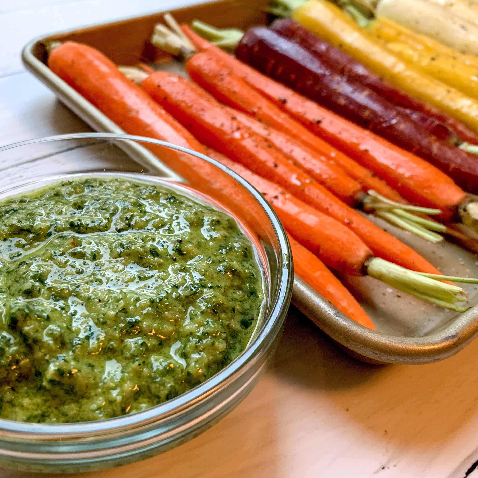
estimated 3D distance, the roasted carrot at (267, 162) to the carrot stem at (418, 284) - 8.2 centimetres
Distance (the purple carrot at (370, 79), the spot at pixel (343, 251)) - 11.6 centimetres
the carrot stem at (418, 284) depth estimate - 27.7 centimetres
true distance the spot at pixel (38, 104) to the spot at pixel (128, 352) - 17.8 centimetres
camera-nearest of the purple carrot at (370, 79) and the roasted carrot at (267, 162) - the roasted carrot
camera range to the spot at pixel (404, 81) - 37.3 centimetres
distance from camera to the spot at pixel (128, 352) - 21.9 centimetres
